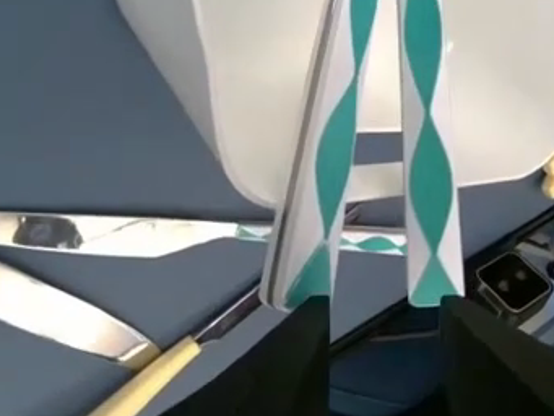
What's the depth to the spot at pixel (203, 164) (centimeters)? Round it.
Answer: Estimated at 21 cm.
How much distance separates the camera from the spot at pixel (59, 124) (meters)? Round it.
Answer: 0.17 m.
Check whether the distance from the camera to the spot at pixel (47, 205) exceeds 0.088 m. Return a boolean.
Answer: True
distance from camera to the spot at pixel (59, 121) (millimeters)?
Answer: About 168 mm.
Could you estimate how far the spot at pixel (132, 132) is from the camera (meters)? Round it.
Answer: 0.18 m, roughly.
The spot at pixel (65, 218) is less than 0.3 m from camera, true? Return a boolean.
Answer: True
